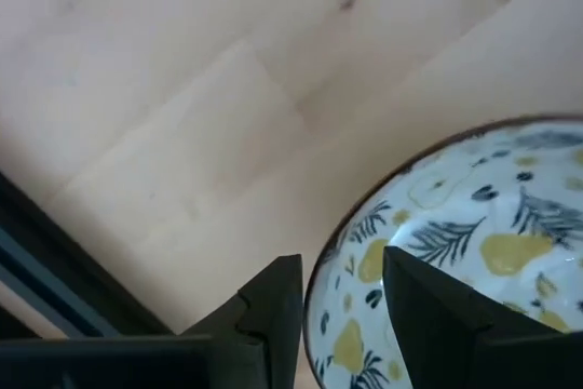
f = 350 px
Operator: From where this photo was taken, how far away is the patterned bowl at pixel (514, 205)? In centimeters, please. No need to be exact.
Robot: 13 cm
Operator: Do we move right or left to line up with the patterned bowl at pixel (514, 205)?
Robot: Right
